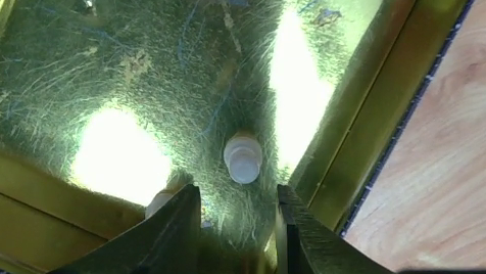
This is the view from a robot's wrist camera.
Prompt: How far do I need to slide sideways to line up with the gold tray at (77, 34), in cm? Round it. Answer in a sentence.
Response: Relative to the jaws, the side-to-side position of the gold tray at (77, 34) is 7 cm to the left.

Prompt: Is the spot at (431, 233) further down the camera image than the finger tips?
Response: Yes.

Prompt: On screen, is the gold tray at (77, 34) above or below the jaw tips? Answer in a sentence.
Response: The gold tray at (77, 34) appears above the jaw tips in the image.

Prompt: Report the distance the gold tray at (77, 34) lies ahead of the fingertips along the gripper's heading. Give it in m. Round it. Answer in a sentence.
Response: The gripper's remaining advance to be level with the gold tray at (77, 34) is 0.07 m.

